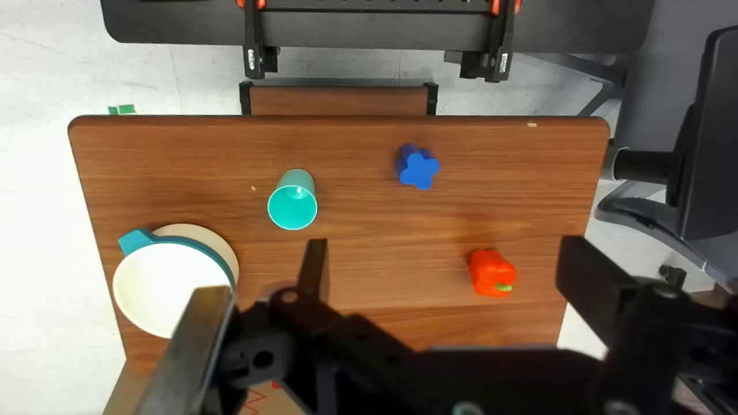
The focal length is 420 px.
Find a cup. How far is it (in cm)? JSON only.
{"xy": [293, 203], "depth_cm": 43.7}
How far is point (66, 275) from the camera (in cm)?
127.9
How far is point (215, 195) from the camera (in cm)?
47.6
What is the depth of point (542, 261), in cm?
53.8
